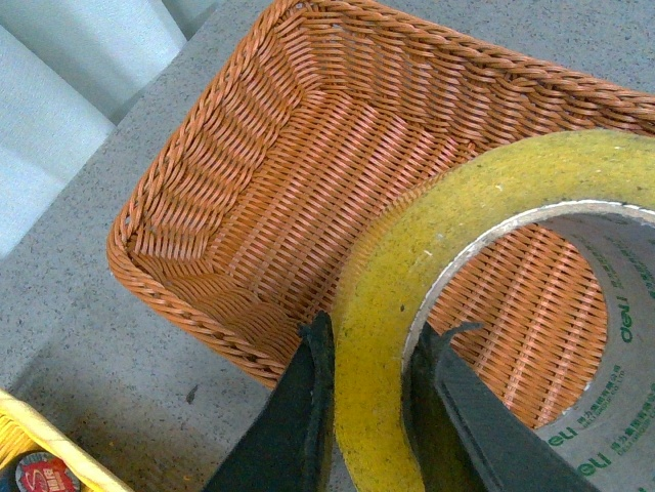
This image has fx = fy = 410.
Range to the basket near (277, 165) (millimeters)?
That's 296 millimeters.
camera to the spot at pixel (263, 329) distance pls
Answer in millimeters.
The camera is 235 millimeters from the spot at pixel (263, 329).
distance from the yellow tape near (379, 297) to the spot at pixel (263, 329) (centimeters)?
Around 16.1 centimeters, point to point.
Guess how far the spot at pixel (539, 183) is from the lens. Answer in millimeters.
I'd estimate 84 millimeters.
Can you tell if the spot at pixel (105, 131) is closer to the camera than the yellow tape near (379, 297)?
No.
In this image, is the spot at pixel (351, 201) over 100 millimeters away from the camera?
Yes.
